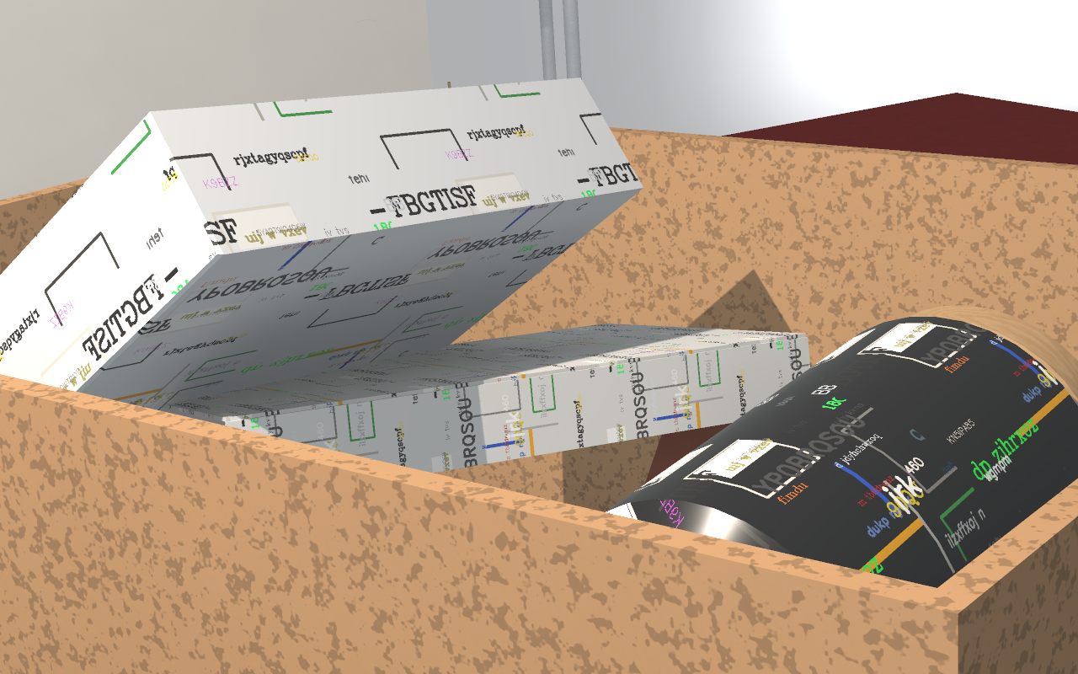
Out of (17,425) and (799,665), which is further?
(17,425)

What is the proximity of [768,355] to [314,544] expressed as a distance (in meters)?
0.205

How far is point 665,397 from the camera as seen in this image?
534mm

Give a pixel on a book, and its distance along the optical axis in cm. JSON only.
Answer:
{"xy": [520, 394], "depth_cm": 51.3}

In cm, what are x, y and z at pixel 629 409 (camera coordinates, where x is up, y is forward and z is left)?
(-2.0, 52.8, -2.5)

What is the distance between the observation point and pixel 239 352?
51.6 cm

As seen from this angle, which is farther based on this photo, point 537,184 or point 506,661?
point 537,184

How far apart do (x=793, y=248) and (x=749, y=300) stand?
0.027 meters

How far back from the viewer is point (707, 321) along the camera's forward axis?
67.1 cm

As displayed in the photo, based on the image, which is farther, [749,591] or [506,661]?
[506,661]

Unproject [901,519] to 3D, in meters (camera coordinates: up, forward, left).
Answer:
(-0.038, 0.406, -0.076)

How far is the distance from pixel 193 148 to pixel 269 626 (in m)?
0.120

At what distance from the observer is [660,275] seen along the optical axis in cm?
67.8

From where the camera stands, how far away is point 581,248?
0.697 meters

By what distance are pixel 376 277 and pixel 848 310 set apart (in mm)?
187

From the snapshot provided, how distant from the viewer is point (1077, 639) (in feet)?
1.087

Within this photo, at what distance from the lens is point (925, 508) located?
1.352 feet

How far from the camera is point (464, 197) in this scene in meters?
0.510
